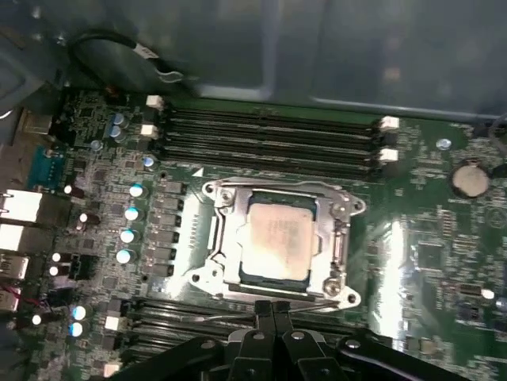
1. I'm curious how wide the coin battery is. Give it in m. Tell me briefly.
The real width of the coin battery is roughly 0.020 meters.
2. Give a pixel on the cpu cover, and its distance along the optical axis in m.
[223, 229], 0.192 meters
